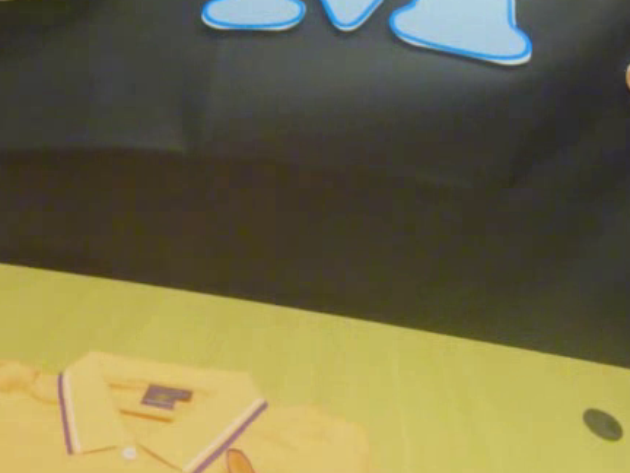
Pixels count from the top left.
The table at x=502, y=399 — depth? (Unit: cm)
Somewhere near 41.4 cm.

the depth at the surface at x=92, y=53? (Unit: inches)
The camera is 18.4 in from the surface at x=92, y=53.

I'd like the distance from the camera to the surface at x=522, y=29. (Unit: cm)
I'd estimate 43.8 cm.

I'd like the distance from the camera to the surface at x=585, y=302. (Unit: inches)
I'd say 20.4 in.

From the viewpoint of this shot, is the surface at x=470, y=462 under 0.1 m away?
no

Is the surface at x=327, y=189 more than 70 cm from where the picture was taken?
no

